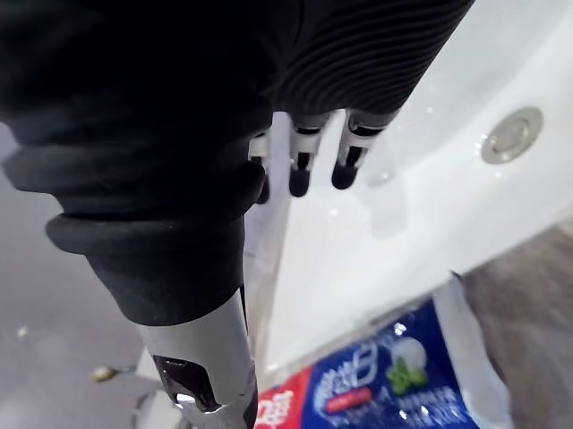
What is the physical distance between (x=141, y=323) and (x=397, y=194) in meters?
0.356

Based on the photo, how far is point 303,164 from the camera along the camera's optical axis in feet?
0.490

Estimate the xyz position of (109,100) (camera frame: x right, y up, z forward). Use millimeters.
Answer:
(-25, 18, 40)

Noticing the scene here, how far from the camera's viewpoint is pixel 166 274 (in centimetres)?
6.2

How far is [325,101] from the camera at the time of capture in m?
0.082

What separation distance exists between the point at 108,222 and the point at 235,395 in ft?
0.247

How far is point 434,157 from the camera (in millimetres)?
327

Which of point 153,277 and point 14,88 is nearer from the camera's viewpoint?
point 14,88

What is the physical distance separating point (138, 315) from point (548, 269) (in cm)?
17.8

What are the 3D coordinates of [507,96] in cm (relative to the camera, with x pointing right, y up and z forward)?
(21.3, 11.9, 25.1)

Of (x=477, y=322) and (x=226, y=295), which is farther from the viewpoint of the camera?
(x=477, y=322)

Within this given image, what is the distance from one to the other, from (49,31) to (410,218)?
0.349 m

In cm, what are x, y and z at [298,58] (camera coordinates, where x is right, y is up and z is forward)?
(0.5, 3.9, 6.3)

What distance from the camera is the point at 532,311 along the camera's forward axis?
0.378 ft

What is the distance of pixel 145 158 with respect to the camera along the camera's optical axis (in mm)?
46

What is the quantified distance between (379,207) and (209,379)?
1.135ft

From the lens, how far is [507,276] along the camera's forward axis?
138 mm

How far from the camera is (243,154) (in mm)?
59

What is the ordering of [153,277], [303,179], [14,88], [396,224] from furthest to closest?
1. [396,224]
2. [303,179]
3. [153,277]
4. [14,88]

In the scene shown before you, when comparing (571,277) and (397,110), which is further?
(571,277)

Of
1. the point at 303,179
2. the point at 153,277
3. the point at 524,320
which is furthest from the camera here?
the point at 303,179

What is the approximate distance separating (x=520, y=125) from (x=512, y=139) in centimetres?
1.3

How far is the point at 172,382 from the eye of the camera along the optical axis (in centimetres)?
8.3
